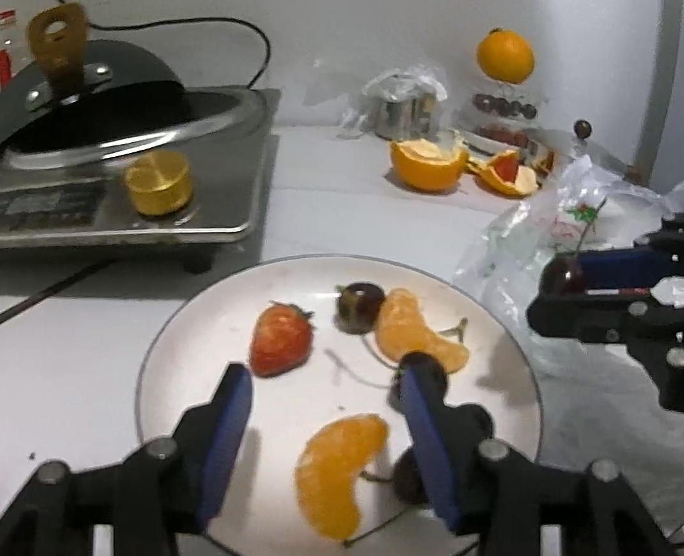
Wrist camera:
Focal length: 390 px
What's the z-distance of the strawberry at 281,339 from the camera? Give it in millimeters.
about 184 millimetres
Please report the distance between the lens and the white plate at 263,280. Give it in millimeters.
about 227 millimetres
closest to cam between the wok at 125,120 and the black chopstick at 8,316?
the black chopstick
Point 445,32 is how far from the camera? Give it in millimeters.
about 585 millimetres
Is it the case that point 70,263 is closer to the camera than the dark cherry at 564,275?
no
